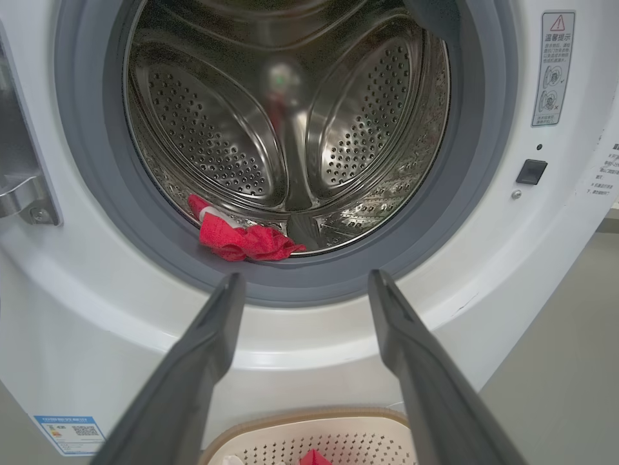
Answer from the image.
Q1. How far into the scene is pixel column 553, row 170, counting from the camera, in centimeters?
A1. The depth is 27.2 centimeters.

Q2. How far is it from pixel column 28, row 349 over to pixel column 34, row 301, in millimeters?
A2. Around 74 millimeters.

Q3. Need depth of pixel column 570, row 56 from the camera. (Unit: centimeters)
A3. It's 21.9 centimeters away.

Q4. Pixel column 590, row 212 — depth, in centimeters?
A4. Maybe 28.5 centimeters.

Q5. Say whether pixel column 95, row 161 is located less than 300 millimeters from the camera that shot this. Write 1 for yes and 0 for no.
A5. 1

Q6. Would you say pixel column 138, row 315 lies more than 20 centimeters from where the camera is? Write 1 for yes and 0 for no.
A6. 1

